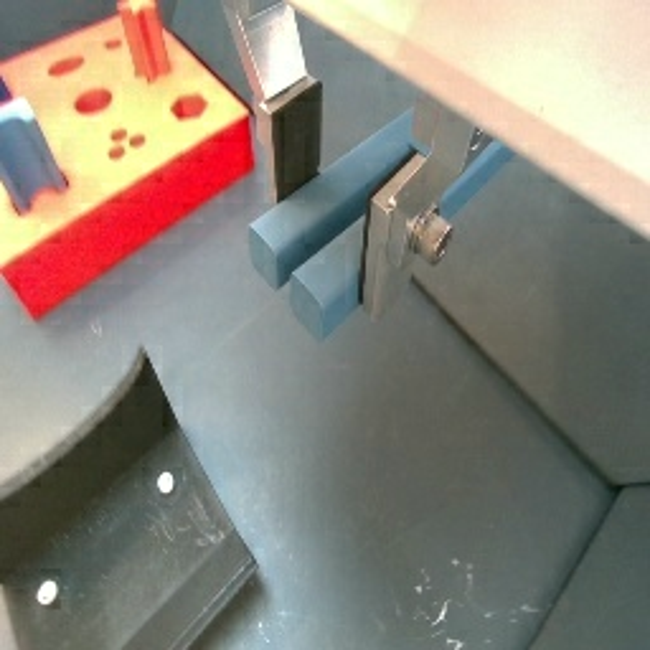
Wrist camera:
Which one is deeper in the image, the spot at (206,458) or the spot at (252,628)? the spot at (206,458)
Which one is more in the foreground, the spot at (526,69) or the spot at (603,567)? the spot at (526,69)
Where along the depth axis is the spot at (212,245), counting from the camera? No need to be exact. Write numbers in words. three hundred sixty-nine millimetres
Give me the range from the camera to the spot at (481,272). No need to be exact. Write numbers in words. three hundred eight millimetres
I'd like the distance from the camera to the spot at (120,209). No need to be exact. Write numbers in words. three hundred thirty-five millimetres
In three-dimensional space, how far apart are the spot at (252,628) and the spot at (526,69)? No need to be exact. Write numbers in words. two hundred forty-five millimetres
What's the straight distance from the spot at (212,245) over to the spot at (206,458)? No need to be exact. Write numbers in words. one hundred fifty-eight millimetres
